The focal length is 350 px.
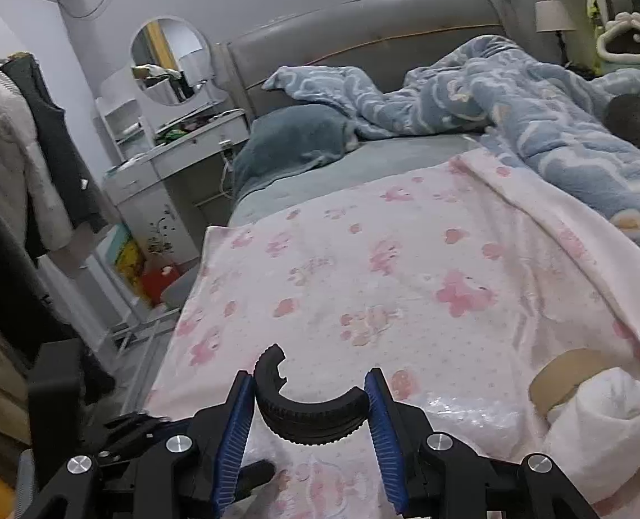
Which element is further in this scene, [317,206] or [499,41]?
[499,41]

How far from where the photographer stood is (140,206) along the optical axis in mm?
1562

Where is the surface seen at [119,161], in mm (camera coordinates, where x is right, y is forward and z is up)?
(-1100, 1637, 569)

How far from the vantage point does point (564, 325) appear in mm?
196

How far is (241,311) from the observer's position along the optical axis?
1.304 feet

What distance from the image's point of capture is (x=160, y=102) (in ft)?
5.345

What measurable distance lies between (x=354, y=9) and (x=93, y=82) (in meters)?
1.497

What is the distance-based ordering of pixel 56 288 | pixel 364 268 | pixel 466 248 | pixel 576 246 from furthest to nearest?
pixel 56 288 → pixel 364 268 → pixel 466 248 → pixel 576 246

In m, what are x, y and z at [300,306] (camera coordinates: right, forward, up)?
(-0.020, 0.364, -0.049)

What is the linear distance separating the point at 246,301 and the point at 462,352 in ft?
0.876

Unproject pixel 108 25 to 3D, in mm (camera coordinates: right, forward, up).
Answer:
(-1178, 1358, 1383)

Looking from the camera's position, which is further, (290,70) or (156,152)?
(156,152)

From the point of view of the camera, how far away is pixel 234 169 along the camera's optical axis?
3.529 ft

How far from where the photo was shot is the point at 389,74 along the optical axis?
1.491 metres

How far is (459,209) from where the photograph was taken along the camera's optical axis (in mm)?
433

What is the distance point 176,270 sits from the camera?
167.6 cm

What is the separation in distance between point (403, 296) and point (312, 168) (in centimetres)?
65.9

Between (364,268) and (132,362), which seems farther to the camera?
(132,362)

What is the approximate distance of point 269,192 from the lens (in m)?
0.846

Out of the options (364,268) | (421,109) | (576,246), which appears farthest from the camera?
(421,109)

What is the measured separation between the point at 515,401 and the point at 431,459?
153 mm

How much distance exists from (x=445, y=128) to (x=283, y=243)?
556 millimetres

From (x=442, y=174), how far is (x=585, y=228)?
379mm
